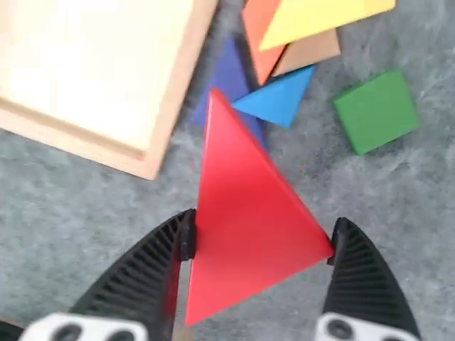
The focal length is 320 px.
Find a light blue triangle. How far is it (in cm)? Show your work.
Pixel: (278, 99)
Edge pixels: (271, 81), (293, 119)
Span in pixels = sqrt((293 - 271)**2 + (119 - 81)**2) = 44 px
Real span ~ 2.2 cm
Distance from the camera = focal length * real span / span in pixels = 320 * 2.2 / 44 = 16.0 cm
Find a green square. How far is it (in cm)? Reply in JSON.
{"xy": [375, 109], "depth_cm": 16.8}
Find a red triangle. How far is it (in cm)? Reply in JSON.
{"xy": [249, 220], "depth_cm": 11.2}
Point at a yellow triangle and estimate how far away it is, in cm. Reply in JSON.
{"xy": [320, 13], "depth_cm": 14.1}
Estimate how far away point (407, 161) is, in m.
0.18
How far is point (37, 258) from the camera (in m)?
0.21
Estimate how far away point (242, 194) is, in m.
0.11
